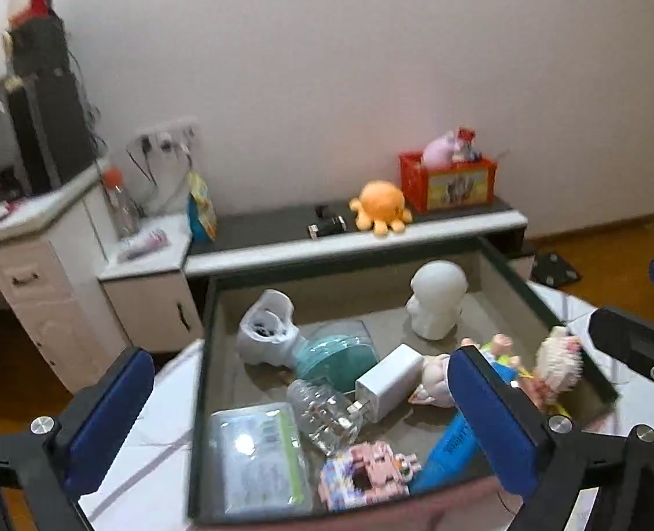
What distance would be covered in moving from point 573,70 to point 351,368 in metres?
1.791

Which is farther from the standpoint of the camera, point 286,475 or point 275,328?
point 275,328

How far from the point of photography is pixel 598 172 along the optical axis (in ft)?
4.953

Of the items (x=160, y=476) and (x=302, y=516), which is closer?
(x=302, y=516)

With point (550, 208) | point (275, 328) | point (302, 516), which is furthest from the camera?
point (550, 208)

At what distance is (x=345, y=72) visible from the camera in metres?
1.107

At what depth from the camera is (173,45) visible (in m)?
0.951

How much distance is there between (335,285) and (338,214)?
893 mm

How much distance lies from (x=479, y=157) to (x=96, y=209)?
138.0 cm

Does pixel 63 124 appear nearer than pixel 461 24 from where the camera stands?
Yes

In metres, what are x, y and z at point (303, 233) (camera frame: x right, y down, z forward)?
(-0.075, -0.103, 1.138)

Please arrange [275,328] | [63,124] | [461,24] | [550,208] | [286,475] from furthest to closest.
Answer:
[550,208] → [461,24] → [63,124] → [275,328] → [286,475]

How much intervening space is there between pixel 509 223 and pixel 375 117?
60.5 centimetres

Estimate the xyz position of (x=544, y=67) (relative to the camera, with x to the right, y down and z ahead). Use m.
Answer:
(0.985, -0.843, 1.180)

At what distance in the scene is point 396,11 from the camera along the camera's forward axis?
1010mm

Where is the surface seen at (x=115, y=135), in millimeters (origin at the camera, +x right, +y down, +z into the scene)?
(-765, -469, 1071)

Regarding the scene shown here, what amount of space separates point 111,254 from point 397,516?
3.879ft

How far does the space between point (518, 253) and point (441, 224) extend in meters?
0.331

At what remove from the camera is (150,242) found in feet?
3.462

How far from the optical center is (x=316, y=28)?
100.8 centimetres

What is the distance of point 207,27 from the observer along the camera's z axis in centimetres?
94.2

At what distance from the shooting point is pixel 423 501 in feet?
0.508

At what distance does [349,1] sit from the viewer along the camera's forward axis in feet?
3.187
